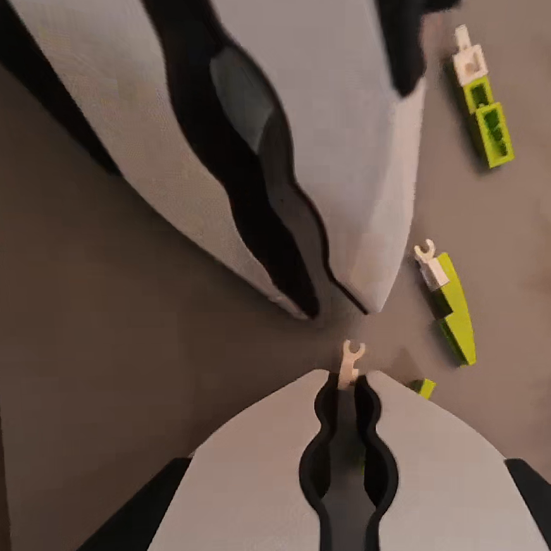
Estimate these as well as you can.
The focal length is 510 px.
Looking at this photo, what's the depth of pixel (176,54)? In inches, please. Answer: 4.5
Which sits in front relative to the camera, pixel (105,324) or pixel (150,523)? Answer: pixel (150,523)
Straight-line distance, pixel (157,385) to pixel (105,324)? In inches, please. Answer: 0.9
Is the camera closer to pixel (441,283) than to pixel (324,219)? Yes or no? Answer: no
